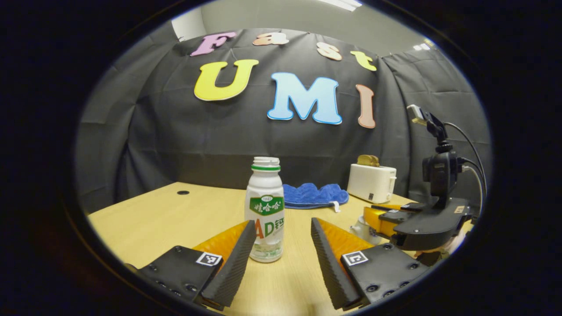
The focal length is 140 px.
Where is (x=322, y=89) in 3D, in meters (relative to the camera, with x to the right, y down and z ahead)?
(0.211, -0.418, 0.633)

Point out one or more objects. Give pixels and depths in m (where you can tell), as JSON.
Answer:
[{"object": "blue cloth", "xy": [314, 195], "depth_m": 0.519}, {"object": "small white teapot", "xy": [362, 228], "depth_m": 0.219}, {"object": "wooden table", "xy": [175, 215], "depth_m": 0.301}, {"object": "water bottle", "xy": [264, 209]}, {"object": "white toaster", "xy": [371, 182], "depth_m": 0.505}]

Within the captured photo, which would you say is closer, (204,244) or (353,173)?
(204,244)

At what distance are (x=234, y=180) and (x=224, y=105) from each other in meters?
0.421

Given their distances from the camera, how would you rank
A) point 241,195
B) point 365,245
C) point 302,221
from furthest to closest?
1. point 241,195
2. point 302,221
3. point 365,245

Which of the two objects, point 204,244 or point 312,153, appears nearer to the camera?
point 204,244

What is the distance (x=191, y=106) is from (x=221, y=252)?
792mm

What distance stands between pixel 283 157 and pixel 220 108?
420 millimetres

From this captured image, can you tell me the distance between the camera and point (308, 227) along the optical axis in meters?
0.334

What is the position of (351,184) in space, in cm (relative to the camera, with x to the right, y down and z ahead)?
(35.5, 14.2, 65.0)

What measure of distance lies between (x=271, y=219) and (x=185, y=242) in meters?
0.222

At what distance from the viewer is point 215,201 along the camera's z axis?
1.544ft

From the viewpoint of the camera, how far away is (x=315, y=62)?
0.628 m

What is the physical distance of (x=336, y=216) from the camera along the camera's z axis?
1.318 feet

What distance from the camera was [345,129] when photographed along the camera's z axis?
65.2cm

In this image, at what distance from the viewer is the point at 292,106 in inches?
24.76

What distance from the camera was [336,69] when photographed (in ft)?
2.095

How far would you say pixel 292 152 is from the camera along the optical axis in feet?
2.096
